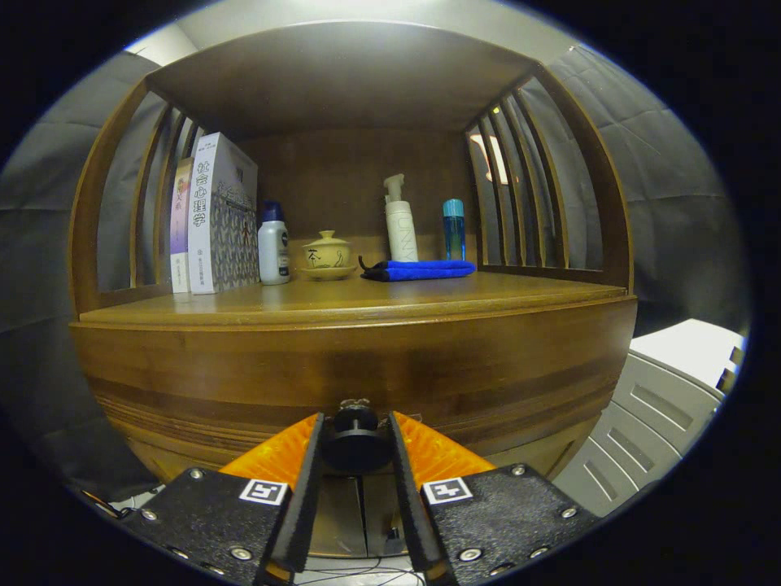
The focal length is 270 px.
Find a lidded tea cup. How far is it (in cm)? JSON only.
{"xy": [328, 255], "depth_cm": 36.7}
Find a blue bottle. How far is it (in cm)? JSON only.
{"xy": [454, 230], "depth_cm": 39.8}
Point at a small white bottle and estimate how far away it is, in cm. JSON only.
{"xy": [273, 249], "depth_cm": 34.8}
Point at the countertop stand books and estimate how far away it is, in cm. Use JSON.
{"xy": [214, 216], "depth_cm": 27.4}
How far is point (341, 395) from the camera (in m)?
0.15
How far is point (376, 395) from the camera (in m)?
0.16
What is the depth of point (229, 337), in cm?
14.9
